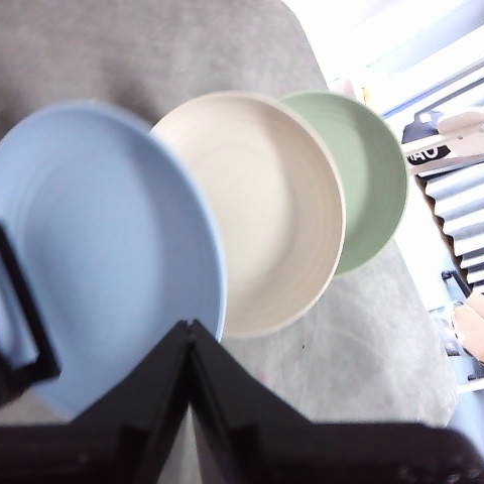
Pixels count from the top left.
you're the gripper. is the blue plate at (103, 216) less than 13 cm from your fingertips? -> No.
